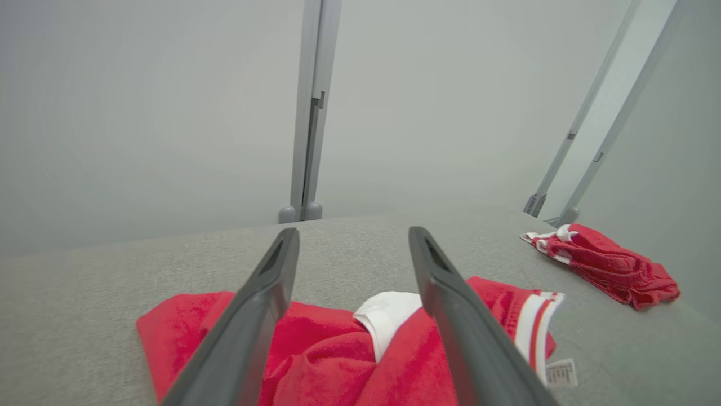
Operator: Between the surface at 69,345 and the surface at 515,136, how far is it? I need it in cm. Just the number.
Robot: 109.0
Operator: Along the viewing direction, how far away is the grey post at 305,111? I need it in cm. Just the number.
Robot: 57.0
Operator: I need to know if the surface at 515,136 is closer than 140 cm to the camera. Reply YES or NO.
Robot: YES
Operator: What is the depth value of the surface at 510,123? I need it in cm. Just the number.
Robot: 86.7
Operator: depth of the surface at 402,97
I need it in cm. Just the number.
Robot: 65.4
Operator: Identify whichever of the surface at 78,326 and the surface at 151,170 lies farther from the camera.
Robot: surface at 151,170
Operator: what is distance of the surface at 69,345 to the camera
I need it in cm. Just the number.
Robot: 17.6
